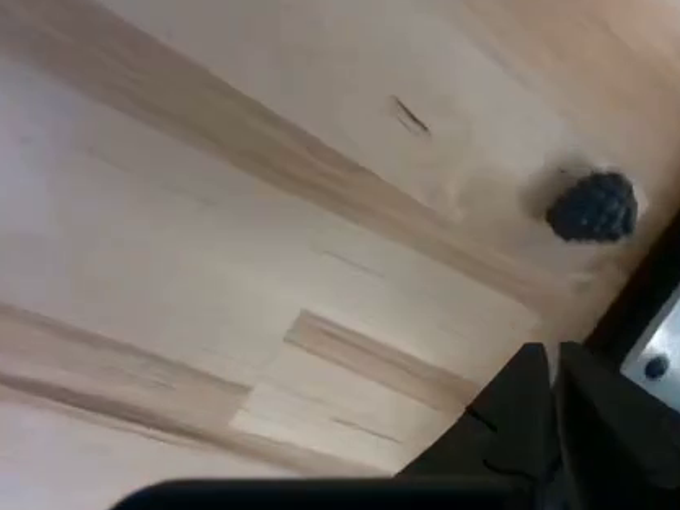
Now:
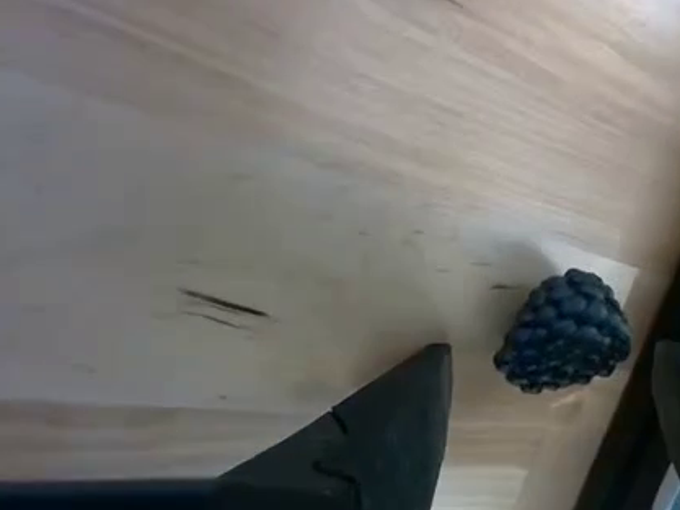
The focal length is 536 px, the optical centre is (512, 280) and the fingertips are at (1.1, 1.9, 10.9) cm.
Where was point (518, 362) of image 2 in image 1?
[562, 216]
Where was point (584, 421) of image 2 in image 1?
[592, 295]
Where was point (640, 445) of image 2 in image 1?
[632, 310]
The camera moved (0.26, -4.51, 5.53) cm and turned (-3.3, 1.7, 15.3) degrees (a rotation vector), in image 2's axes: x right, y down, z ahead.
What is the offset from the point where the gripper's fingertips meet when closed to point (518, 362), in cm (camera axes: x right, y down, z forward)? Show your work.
In image 1: (562, 216)
Lens distortion: small
Without the rotation = (562, 216) rotated by (3.3, -1.7, -15.3) degrees = (524, 176)
Parallax in y = 176 − 362 = -186 px
Pixels from centre = 176 − 280 = -104 px
Depth = (focal length × move down − pixels from centre × move ahead) ÷ parallax = (536 × (-4.51) − (-104) × 5.53) ÷ (-186) = (-2417.36 − (-575.12)) ÷ (-186) = -1842.24 ÷ (-186) = 9.9 cm
Right of the camera = (x − centre x) × depth ÷ focal length = (518 − 512) × 9.9 ÷ 536 = 0.1 cm
Down from the camera = (y − centre y) × depth ÷ focal length = (362 − 280) × 9.9 ÷ 536 = 1.5 cm
Offset = (right, down, depth) − fingertips = (0.1, 1.5, 9.9) − (1.1, 1.9, 10.9) = (-1.0, -0.4, -1.0) cm
Between the fingers? yes
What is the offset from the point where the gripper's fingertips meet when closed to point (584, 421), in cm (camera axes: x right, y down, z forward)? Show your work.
In image 1: (592, 295)
Lens distortion: small
Without the rotation = (592, 295) rotated by (3.3, -1.7, -15.3) degrees = (573, 245)
Parallax in y = 245 − 421 = -176 px
Pixels from centre = 245 − 280 = -35 px
Depth = (focal length × move down − pixels from centre × move ahead) ÷ parallax = (536 × (-4.51) − (-35) × 5.53) ÷ (-176) = (-2417.36 − (-193.55)) ÷ (-176) = -2223.81 ÷ (-176) = 12.6 cm
Right of the camera = (x − centre x) × depth ÷ focal length = (584 − 512) × 12.6 ÷ 536 = 1.7 cm
Down from the camera = (y − centre y) × depth ÷ focal length = (421 − 280) × 12.6 ÷ 536 = 3.3 cm
Offset = (right, down, depth) − fingertips = (1.7, 3.3, 12.6) − (1.1, 1.9, 10.9) = (0.6, 1.4, 1.7) cm
Between the fingers? no
